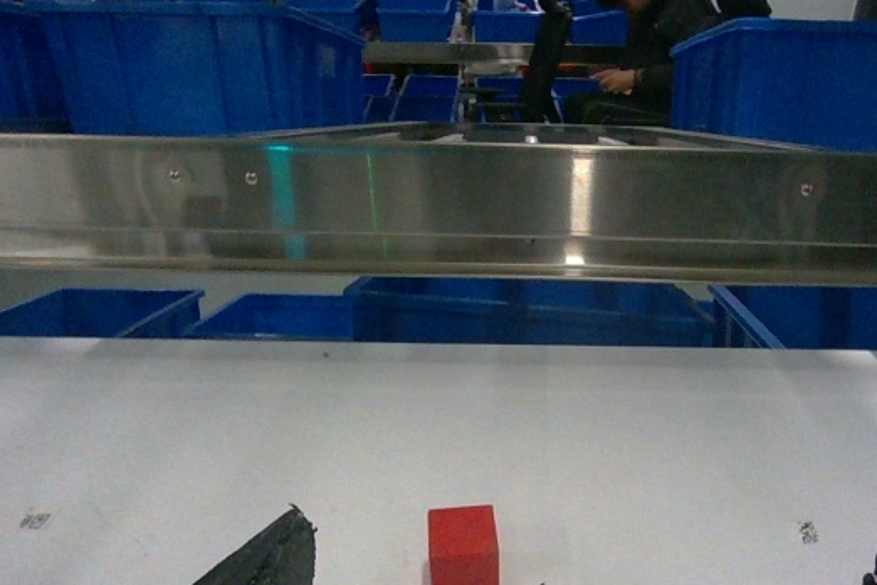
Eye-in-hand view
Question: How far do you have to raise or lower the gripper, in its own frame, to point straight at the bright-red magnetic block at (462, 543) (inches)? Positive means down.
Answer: 6.7

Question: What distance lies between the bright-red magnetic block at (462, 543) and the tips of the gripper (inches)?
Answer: 9.9

